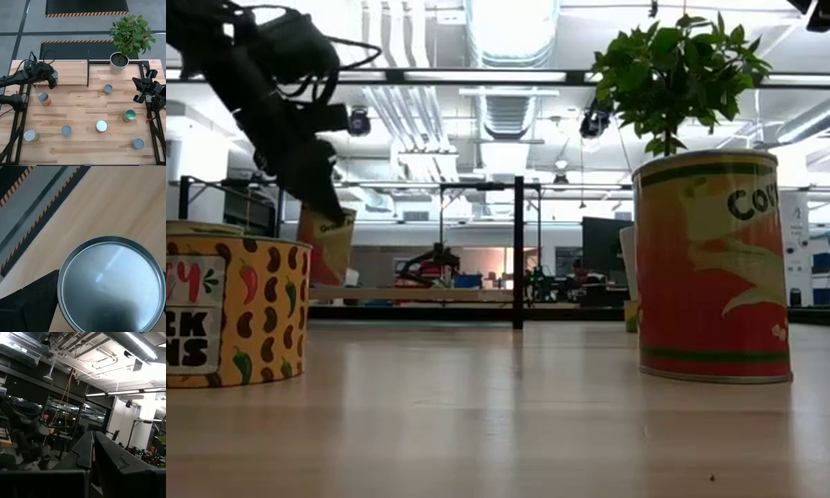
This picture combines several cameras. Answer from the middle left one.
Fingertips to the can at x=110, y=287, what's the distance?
That's about 0.6 in.

